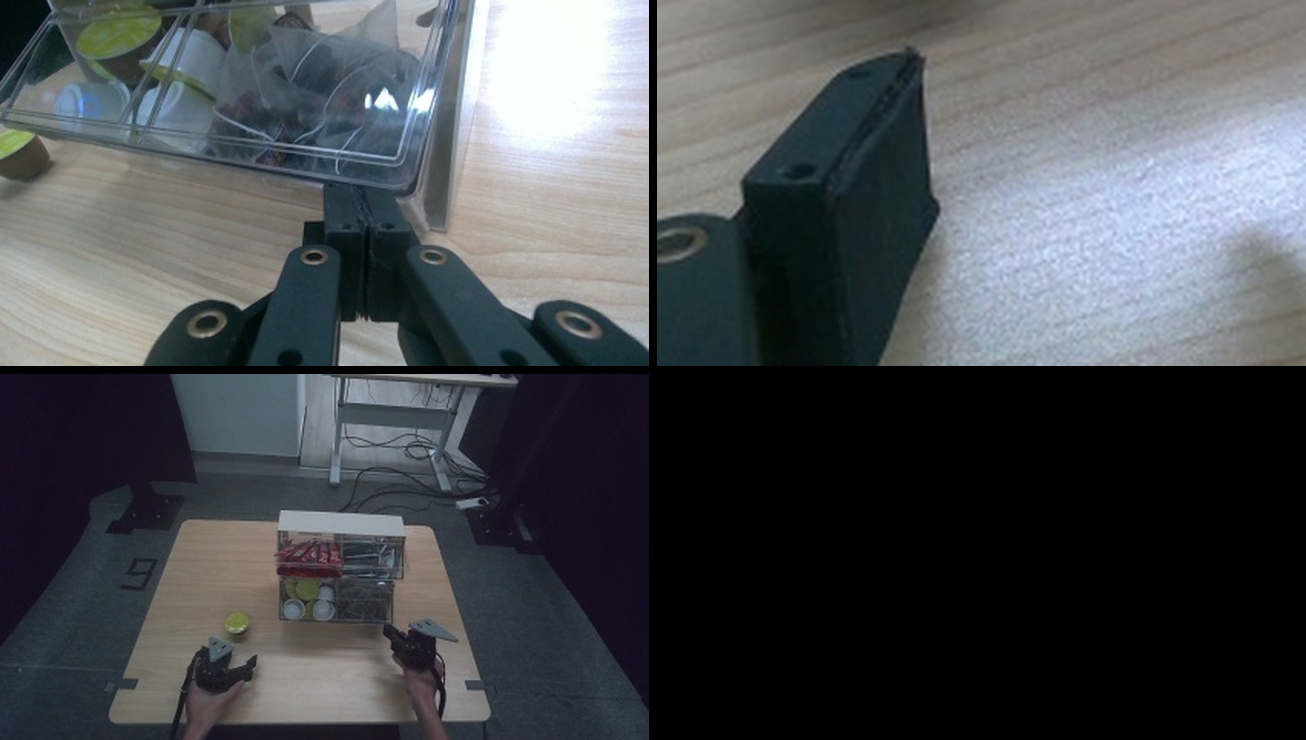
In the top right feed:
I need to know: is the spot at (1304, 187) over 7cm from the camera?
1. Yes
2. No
1.
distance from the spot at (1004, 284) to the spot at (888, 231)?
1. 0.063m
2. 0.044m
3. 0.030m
3.
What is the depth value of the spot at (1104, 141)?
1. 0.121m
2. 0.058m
1.
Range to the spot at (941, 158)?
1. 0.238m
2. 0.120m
2.
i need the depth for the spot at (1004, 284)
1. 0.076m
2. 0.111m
2.
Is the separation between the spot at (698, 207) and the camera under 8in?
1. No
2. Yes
2.
